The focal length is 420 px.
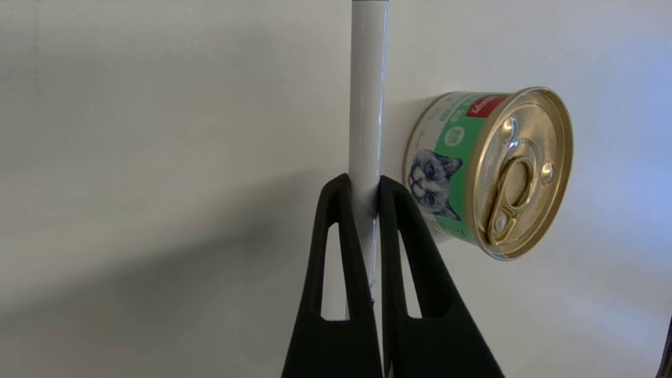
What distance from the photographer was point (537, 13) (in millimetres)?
214

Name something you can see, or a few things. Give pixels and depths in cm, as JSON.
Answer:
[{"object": "can", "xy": [488, 171], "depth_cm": 15.1}]

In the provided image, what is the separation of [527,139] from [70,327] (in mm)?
165

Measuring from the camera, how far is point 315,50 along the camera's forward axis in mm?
143

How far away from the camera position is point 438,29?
175 mm

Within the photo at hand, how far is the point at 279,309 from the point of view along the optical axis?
0.15 m

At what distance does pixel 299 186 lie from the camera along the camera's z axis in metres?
0.15

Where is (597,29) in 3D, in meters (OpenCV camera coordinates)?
(0.158, -0.096, 0.253)

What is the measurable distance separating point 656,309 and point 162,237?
0.53m

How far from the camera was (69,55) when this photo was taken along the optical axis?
0.10m

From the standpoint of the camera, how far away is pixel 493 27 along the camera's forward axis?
195mm

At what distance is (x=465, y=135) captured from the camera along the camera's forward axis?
0.494ft

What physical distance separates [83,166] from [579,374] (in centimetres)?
39.9

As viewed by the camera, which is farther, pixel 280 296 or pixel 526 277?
pixel 526 277

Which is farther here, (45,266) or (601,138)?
(601,138)

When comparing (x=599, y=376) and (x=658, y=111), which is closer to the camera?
(x=658, y=111)

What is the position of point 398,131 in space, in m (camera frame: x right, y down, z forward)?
(0.025, -0.023, 0.171)
